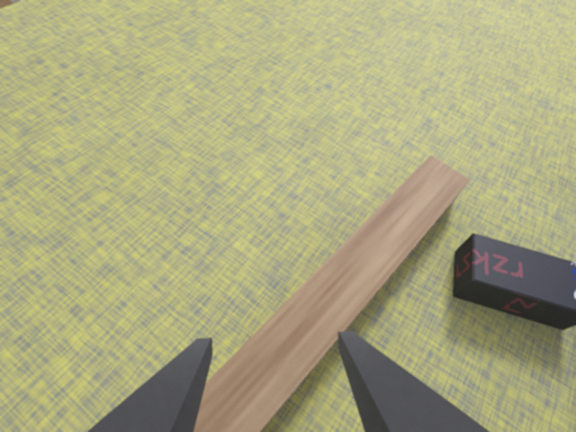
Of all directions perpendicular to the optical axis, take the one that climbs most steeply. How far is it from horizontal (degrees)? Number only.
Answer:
34
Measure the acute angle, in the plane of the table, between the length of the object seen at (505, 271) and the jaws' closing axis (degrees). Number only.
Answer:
19
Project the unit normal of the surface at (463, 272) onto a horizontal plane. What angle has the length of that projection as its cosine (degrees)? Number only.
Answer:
0
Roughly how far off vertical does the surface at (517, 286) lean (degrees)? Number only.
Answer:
89
